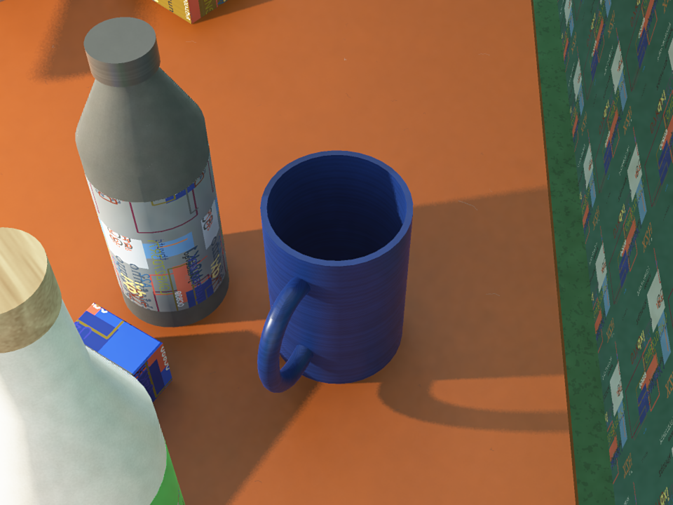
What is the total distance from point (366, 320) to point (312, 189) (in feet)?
0.23

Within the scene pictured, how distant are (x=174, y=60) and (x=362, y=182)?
241mm

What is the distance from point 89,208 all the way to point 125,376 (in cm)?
26.8

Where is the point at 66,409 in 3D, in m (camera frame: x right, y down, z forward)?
(-0.081, 0.047, 0.288)

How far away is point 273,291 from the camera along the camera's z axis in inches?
18.24

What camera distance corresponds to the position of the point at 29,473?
29.8 cm

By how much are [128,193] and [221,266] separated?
9.1cm

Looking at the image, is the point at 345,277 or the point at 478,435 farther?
the point at 478,435

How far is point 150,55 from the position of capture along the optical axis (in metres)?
0.40

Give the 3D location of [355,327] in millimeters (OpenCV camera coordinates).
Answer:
(9, 36, 458)

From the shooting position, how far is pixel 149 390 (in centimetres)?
48.1

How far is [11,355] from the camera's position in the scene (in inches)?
10.25

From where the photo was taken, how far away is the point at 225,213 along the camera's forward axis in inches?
22.40

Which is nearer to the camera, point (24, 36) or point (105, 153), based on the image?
point (105, 153)

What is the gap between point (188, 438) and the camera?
0.48 m

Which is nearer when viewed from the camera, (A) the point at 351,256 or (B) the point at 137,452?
(B) the point at 137,452

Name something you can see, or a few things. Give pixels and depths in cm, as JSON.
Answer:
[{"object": "bottle", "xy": [151, 179], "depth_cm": 42.7}]

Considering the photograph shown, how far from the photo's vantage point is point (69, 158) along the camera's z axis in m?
0.60
